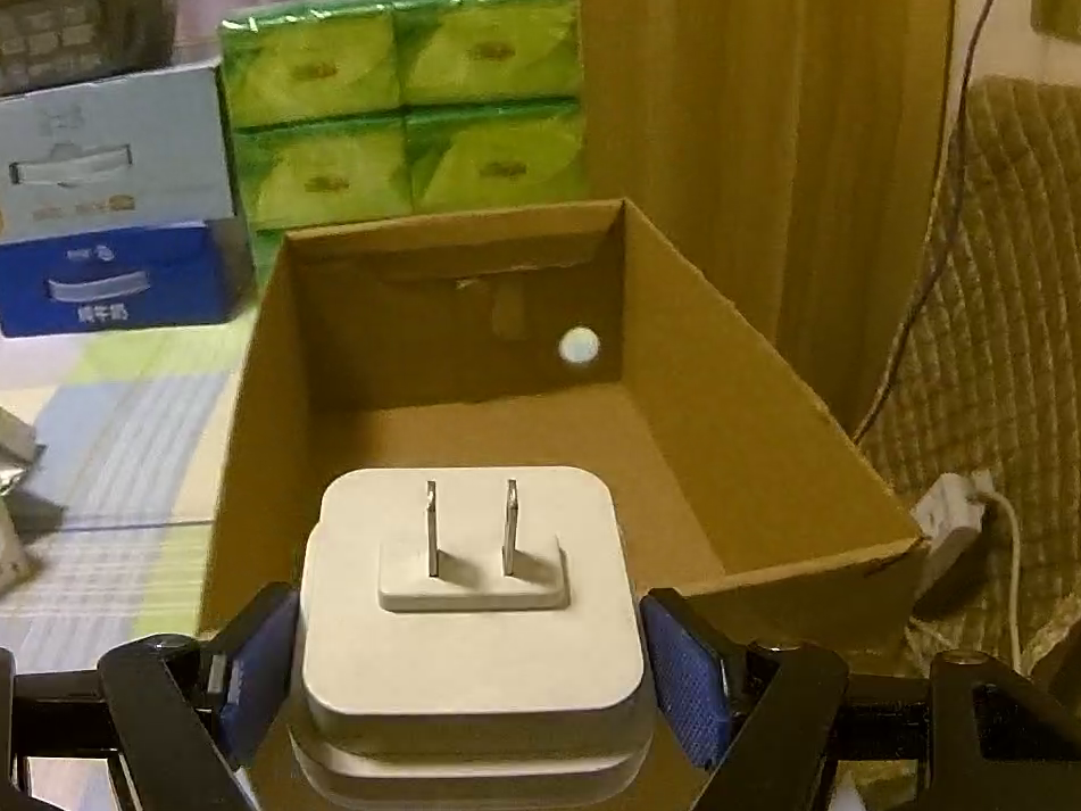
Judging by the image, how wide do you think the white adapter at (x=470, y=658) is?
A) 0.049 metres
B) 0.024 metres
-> A
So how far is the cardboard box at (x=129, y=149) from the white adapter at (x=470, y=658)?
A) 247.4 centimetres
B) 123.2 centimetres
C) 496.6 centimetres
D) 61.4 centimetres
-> D
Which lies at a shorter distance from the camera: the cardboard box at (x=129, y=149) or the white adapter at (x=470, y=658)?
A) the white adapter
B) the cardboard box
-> A
